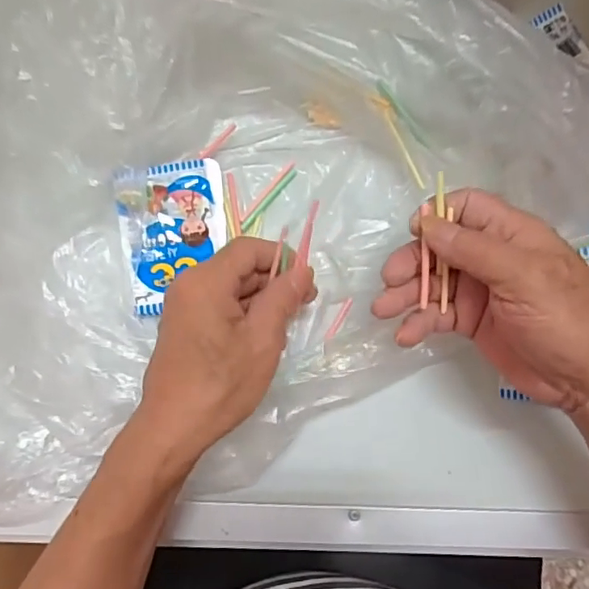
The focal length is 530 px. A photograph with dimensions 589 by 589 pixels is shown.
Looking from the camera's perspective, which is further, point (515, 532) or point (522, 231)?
point (515, 532)

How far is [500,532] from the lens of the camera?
0.372 metres

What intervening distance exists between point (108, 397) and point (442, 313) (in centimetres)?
20.9

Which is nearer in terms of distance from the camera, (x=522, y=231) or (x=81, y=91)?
(x=522, y=231)

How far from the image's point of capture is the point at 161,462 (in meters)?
0.262

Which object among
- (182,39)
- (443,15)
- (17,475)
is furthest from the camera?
(182,39)

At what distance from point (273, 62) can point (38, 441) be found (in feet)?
1.015

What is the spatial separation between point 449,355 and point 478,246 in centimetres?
10.6

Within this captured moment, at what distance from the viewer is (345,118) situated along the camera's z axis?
1.282 feet

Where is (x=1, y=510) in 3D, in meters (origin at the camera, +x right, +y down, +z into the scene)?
(-0.177, 0.130, 0.319)

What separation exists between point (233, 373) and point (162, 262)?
0.131 metres

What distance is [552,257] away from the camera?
26.3 cm

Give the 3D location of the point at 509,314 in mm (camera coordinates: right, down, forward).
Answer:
(107, 10, 265)

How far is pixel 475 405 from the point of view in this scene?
363 millimetres

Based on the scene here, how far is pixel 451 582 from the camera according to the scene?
0.414 m

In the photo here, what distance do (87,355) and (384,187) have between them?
0.236m

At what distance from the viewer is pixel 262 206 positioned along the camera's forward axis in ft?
1.261

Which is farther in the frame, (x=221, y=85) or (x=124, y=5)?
(x=221, y=85)

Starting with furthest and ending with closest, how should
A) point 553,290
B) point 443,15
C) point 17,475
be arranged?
point 17,475
point 443,15
point 553,290

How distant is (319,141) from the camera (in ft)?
1.286

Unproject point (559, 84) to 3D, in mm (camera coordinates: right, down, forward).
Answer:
(145, -115, 292)

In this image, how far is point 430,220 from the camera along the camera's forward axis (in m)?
0.294

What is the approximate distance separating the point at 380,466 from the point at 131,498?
0.561 feet
